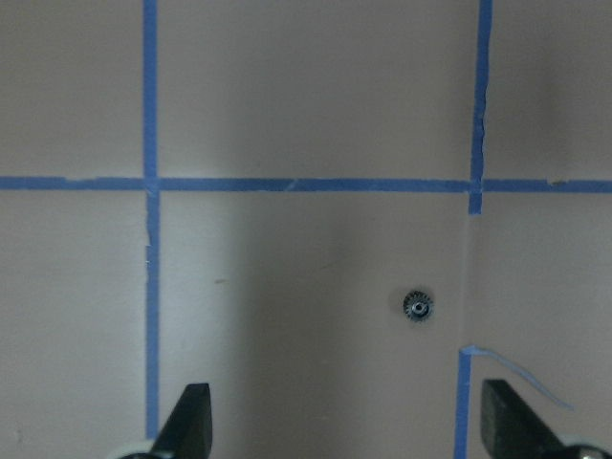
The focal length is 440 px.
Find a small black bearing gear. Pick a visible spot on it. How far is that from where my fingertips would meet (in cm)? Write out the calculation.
Where the fingertips would meet: pixel (342, 389), depth ≈ 16.0 cm
Small black bearing gear: pixel (417, 303), depth ≈ 35.6 cm
Forward = object depth - fingertip depth = 35.6 - 16.0 = 19.6 cm
Right of the fingertips ≈ 7.4 cm
Down from the fingertips ≈ 0.2 cm
Total distance = √(forward² + right² + down²) = √(19.6² + 7.4² + 0.2²) = 21.0 cm
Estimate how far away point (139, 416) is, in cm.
36.2
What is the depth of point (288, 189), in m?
0.348
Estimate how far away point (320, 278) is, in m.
0.355
